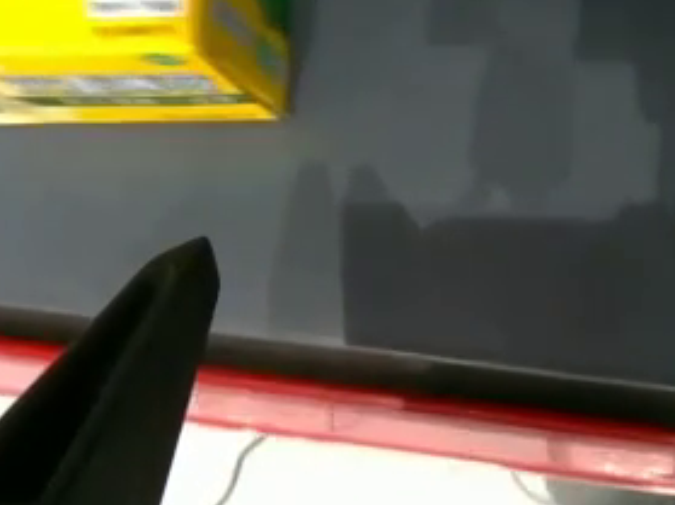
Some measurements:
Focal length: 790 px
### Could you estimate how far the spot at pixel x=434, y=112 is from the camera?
I'd estimate 19 cm.

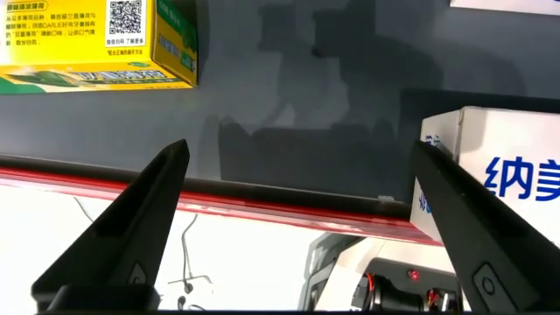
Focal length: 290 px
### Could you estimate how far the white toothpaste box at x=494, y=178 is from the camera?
I'd estimate 11 cm.

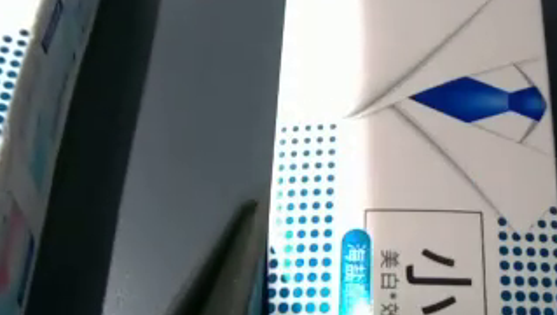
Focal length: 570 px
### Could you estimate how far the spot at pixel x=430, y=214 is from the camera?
I'd estimate 11 cm.

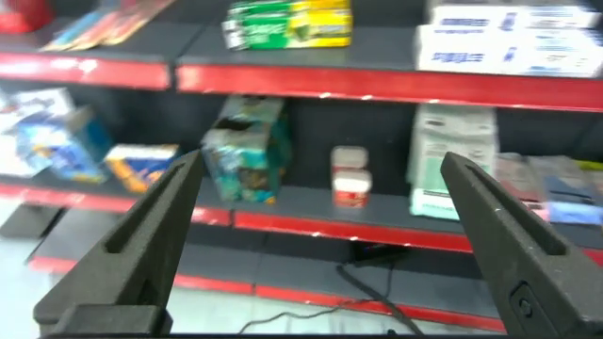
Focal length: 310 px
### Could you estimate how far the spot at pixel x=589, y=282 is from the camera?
I'd estimate 6 cm.

